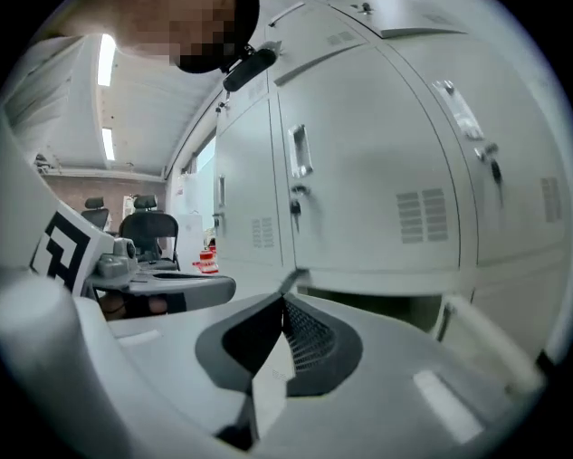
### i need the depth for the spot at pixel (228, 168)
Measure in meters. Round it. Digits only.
0.36

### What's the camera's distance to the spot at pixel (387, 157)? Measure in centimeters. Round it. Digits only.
15

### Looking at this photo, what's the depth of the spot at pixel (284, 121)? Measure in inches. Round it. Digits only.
9

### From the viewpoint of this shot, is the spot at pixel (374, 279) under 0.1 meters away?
no

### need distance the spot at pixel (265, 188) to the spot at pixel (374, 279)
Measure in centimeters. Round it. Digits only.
26

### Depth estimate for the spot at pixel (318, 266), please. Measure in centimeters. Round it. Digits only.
22

